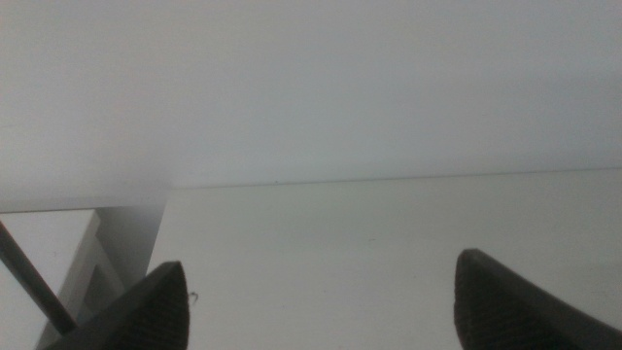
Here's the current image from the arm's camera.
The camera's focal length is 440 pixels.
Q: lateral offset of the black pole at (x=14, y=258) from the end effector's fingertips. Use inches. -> Close to 11.4 inches to the left.
